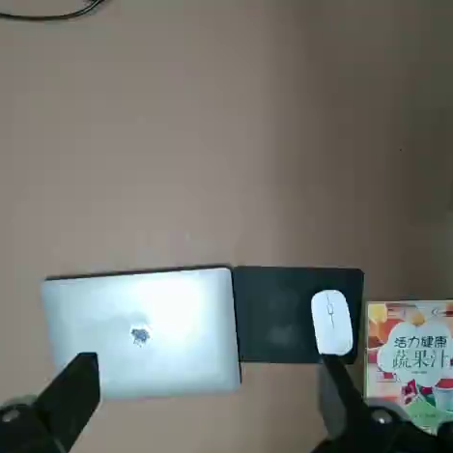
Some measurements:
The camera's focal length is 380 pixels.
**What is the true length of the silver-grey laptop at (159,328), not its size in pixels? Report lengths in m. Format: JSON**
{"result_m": 0.299}

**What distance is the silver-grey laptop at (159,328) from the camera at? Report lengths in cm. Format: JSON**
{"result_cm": 60.2}

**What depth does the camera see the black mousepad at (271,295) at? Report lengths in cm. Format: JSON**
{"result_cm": 59.9}

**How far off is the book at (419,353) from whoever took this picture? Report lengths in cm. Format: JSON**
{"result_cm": 59.9}

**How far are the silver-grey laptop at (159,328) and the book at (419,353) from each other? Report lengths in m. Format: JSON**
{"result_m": 0.420}

